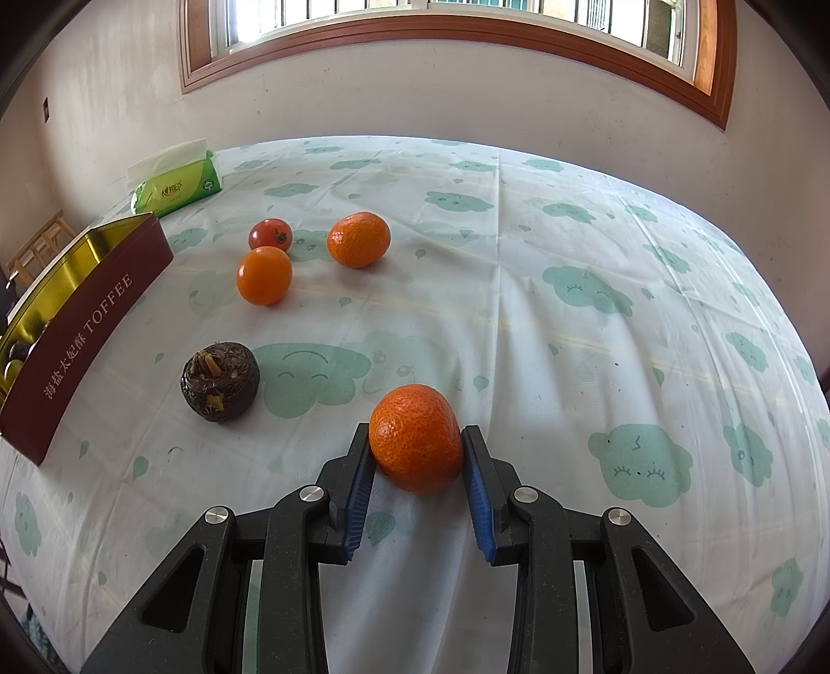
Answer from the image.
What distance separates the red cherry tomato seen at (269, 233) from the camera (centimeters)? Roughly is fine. 20
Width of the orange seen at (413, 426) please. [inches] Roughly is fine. 1
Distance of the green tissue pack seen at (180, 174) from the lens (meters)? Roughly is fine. 0.28
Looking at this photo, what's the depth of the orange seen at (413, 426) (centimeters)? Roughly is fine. 10
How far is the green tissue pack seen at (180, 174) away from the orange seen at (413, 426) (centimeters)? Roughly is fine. 43
